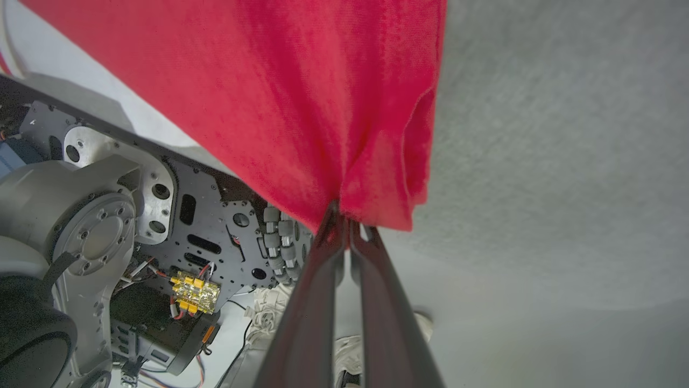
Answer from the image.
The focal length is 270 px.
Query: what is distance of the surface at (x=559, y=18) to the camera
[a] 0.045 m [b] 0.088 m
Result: b
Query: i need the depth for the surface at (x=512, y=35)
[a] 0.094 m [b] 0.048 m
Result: a
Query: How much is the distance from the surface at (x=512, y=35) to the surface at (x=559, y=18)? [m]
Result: 0.015 m
